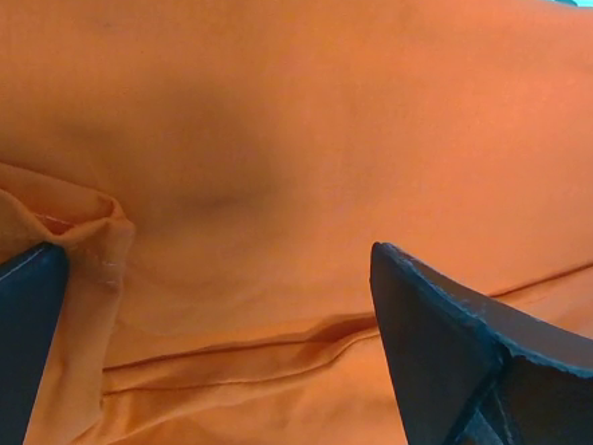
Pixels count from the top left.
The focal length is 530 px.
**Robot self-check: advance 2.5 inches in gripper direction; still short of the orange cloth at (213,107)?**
No

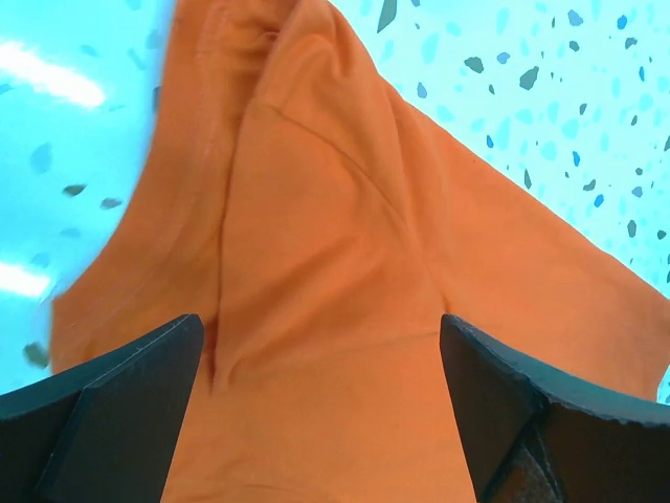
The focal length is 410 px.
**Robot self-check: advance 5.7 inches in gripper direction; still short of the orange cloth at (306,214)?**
No

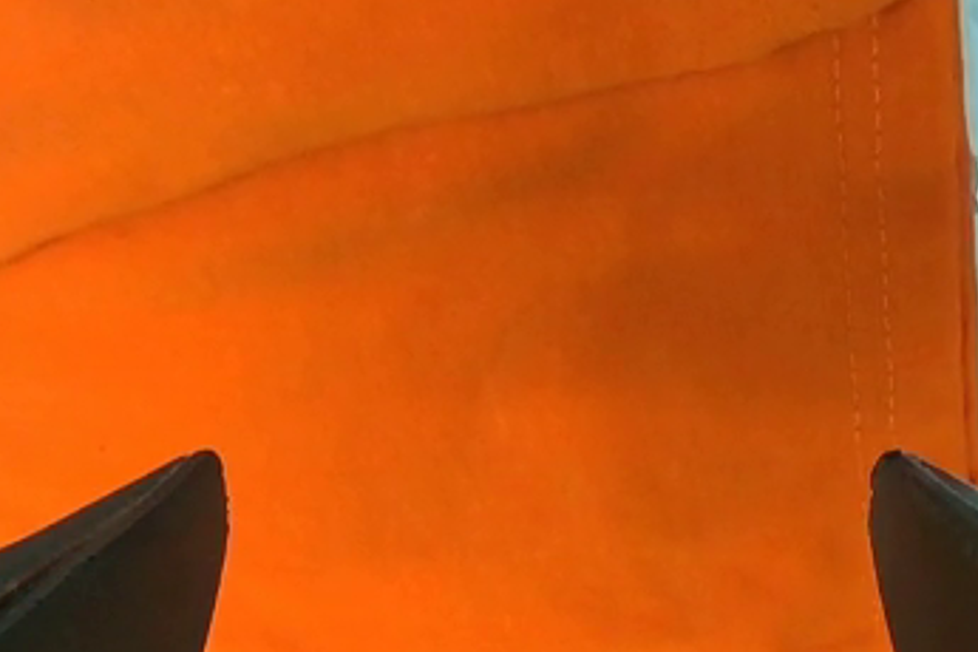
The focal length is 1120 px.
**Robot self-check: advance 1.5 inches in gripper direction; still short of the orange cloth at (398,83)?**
Yes

